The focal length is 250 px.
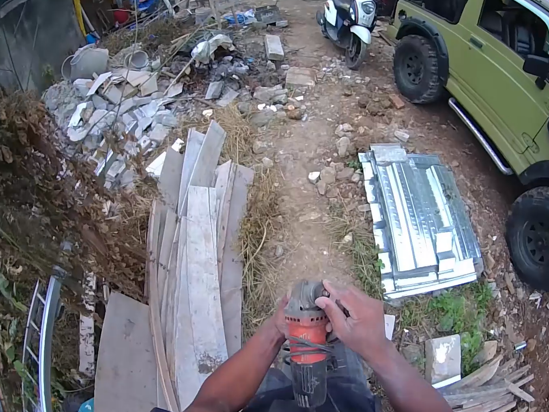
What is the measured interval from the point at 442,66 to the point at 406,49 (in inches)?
22.21

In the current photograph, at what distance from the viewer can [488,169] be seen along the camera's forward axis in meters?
1.557

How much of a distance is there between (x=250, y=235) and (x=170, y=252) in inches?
19.37

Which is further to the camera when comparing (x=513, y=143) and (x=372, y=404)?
(x=513, y=143)

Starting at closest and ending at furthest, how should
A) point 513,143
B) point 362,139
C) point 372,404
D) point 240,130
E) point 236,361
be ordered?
point 236,361, point 372,404, point 513,143, point 362,139, point 240,130

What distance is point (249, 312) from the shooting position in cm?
137.4

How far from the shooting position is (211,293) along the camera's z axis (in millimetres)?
1288

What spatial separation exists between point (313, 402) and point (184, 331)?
39.68 inches

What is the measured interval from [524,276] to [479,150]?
1265mm

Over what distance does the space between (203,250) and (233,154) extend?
0.845m

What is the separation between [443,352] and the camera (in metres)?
0.914

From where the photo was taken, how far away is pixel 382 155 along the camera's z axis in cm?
157.2

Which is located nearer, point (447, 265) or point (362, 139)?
point (447, 265)

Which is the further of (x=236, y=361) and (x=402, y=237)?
(x=402, y=237)

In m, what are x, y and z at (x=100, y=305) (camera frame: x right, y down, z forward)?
(-1.054, 0.569, 1.114)

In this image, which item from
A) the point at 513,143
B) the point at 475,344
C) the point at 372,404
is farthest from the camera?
the point at 513,143

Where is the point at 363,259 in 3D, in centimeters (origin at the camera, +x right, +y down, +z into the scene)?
(52.8, 32.5, 140.8)

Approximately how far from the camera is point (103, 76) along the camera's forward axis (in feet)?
6.531

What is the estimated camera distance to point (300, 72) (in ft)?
8.338

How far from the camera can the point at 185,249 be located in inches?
53.46

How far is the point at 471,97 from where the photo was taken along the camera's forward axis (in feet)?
4.397

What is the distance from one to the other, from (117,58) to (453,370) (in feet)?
15.806

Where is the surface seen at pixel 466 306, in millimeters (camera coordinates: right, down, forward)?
(1195, 649, 1134)
